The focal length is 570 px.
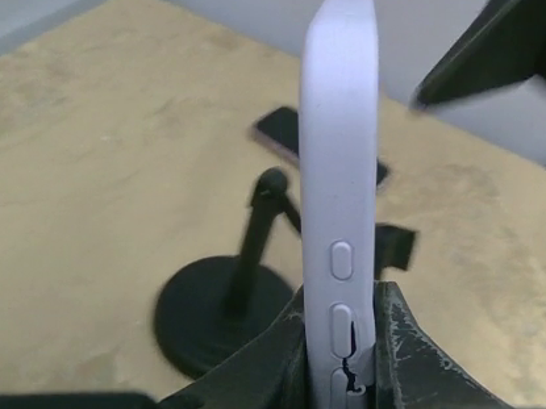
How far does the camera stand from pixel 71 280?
446mm

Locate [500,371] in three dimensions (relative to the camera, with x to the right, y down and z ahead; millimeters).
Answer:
(196, 146, 464)

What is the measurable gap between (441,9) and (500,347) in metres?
0.444

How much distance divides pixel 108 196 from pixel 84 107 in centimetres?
12.5

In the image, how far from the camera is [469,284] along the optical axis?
532mm

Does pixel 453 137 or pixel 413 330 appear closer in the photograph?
pixel 413 330

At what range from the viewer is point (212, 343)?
41.3 centimetres

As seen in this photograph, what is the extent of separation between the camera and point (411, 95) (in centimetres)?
78.8

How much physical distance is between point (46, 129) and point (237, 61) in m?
0.254

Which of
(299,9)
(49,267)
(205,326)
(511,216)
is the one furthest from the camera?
(299,9)

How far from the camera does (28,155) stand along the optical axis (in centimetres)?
52.8

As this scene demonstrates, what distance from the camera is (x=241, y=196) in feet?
1.806

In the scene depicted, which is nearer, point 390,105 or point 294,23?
point 390,105

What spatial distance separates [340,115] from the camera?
0.086 m

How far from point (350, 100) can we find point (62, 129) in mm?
520

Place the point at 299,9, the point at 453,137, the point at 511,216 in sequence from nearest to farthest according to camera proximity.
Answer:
1. the point at 511,216
2. the point at 453,137
3. the point at 299,9

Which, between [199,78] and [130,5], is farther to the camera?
[130,5]

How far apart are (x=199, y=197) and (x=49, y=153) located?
13.2 cm

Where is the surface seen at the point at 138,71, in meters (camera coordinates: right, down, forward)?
(-0.142, -0.145, 0.655)

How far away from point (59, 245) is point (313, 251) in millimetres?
410

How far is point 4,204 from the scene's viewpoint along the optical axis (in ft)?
1.591

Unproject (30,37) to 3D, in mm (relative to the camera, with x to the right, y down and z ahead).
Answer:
(-251, -178, 656)

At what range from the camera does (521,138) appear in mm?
762
